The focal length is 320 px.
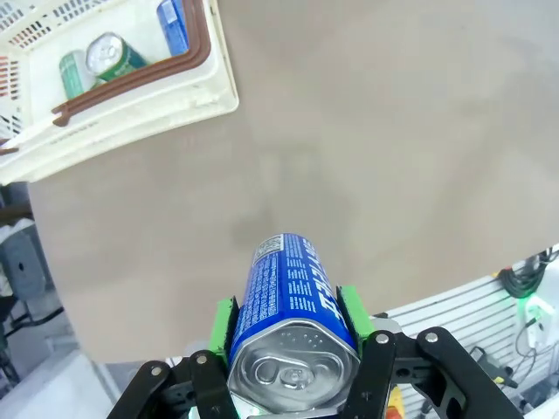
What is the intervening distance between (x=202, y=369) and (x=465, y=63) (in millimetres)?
558

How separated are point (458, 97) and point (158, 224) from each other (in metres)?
0.508

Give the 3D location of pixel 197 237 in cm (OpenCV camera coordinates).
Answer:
(-10.6, 3.0, 43.1)

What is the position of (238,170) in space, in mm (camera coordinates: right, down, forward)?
(-48, -63, 426)

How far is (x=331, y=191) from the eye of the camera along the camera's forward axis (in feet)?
1.443

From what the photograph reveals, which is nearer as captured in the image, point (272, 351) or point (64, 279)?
point (272, 351)

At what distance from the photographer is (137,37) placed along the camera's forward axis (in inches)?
14.71

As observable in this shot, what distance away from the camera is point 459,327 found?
0.565 metres

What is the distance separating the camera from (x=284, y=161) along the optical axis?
0.429m

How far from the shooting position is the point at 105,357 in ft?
1.432

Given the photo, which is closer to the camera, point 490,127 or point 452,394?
point 452,394

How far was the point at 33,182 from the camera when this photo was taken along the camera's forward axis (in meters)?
0.400

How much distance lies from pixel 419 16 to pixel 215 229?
1.567 ft

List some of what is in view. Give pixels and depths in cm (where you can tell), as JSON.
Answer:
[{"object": "blue can", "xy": [293, 298], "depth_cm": 12.4}, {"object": "crate", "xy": [175, 105]}]

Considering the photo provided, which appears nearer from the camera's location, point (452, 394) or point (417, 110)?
point (452, 394)

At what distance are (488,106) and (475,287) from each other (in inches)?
14.55

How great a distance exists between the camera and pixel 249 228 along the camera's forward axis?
0.435 m

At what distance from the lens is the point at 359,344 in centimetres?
10.6
